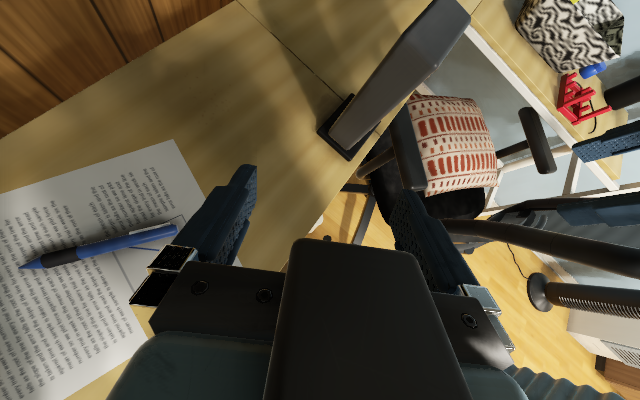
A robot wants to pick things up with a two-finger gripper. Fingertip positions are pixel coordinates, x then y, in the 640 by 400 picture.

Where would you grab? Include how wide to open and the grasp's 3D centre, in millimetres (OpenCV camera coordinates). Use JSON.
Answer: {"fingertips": [[102, 229], [109, 263]], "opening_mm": 39, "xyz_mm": [-239, 52, 258]}

